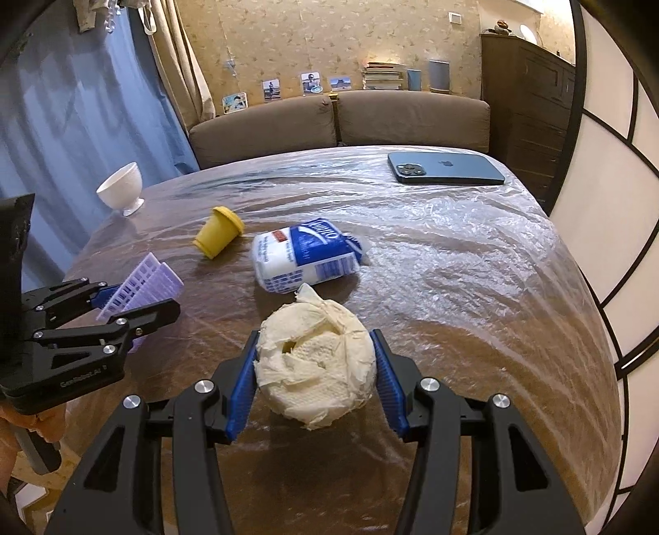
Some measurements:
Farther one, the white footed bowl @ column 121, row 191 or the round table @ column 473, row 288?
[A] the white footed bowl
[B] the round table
A
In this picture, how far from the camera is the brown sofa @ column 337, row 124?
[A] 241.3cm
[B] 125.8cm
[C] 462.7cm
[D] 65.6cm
B
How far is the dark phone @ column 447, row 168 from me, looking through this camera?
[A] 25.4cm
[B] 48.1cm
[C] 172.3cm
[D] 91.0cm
A
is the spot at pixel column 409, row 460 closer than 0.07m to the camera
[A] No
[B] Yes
A
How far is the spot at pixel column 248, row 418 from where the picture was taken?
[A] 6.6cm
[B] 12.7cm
B
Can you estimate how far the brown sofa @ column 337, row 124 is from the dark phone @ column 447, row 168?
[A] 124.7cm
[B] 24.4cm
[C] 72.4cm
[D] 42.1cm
A
